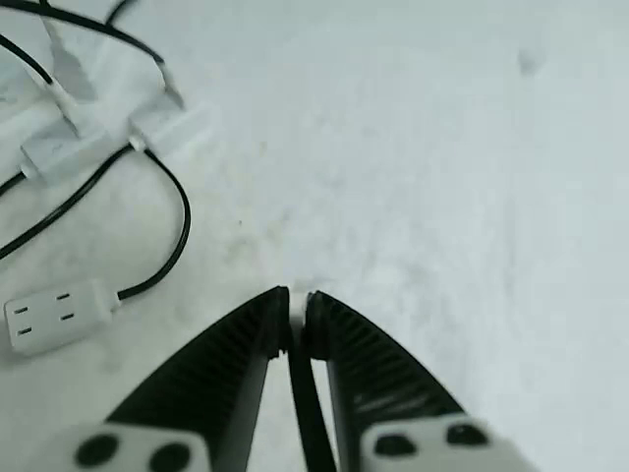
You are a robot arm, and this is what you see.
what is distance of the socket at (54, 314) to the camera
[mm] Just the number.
261
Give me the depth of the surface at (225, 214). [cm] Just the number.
29.5
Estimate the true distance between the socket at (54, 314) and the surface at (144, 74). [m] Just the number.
0.184
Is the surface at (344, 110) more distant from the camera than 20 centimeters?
yep
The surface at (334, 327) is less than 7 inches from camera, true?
yep
